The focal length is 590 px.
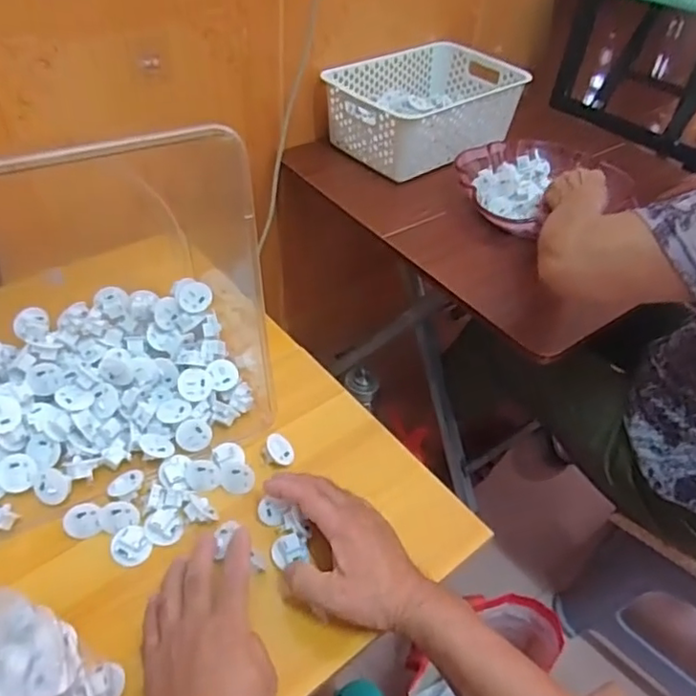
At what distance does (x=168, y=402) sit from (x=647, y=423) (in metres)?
0.539

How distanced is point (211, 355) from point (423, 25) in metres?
0.782

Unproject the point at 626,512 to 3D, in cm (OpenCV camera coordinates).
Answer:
(35.4, 21.0, 75.5)

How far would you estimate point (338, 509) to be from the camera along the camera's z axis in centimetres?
47.3

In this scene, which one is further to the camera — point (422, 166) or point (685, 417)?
point (422, 166)

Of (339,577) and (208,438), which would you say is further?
(208,438)

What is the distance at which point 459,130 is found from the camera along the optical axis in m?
0.931

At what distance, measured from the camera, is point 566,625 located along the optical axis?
0.972 meters

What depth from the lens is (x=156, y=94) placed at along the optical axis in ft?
2.522

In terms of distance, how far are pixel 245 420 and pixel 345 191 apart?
454mm

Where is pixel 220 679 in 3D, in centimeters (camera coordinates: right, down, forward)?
(-8.3, 21.7, 38.9)

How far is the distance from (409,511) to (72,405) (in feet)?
1.071

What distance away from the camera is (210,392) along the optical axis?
0.590 meters

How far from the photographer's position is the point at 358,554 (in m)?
0.450

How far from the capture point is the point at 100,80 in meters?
0.721

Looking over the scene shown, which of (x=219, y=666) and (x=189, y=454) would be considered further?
(x=189, y=454)

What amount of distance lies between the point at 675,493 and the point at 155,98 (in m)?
0.789

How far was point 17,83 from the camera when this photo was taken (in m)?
0.669

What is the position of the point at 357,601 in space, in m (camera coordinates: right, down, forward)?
(0.007, 0.186, 0.435)

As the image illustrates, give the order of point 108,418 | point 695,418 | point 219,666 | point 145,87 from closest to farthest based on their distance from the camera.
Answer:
1. point 219,666
2. point 108,418
3. point 695,418
4. point 145,87

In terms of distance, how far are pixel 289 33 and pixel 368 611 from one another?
2.555 ft

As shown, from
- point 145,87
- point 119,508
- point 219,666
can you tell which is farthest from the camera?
point 145,87

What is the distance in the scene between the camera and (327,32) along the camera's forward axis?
90.7cm
